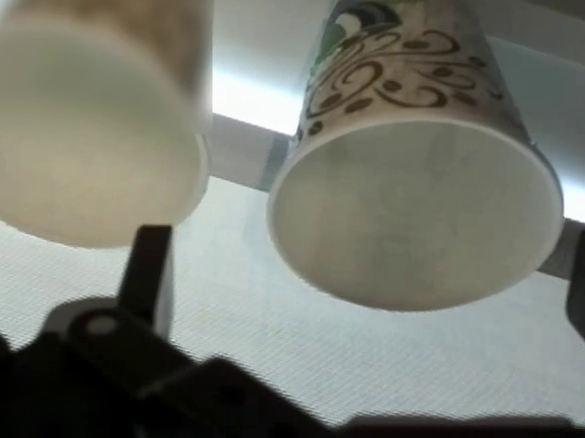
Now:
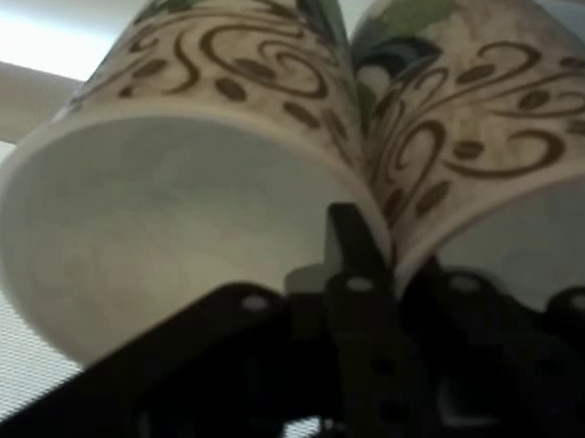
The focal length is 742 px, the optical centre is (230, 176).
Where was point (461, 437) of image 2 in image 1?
on the gripper
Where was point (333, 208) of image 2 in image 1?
moved
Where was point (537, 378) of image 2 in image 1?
on the gripper
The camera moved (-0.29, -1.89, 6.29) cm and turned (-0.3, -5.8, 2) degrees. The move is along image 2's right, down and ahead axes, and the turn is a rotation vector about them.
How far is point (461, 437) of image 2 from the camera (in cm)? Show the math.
Same point in image 1: it moves with the camera, so can't triangulate
Depth by eye ≈ 9.3 cm
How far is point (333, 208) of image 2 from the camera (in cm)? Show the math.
Same point in image 1: it moved, so can't triangulate
Depth by eye ≈ 15.7 cm
